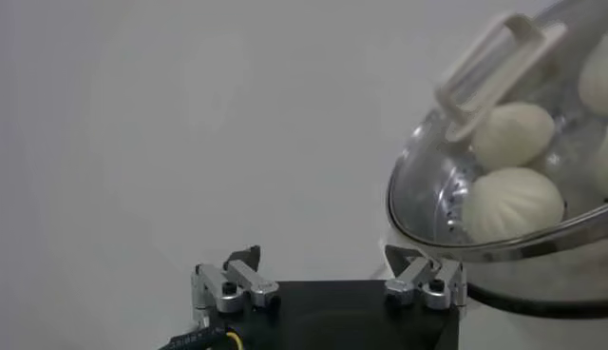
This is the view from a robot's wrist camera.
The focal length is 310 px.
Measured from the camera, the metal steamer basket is 7 inches away.
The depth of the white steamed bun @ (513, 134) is 12 inches.
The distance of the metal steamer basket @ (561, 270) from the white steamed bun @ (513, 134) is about 7 inches.
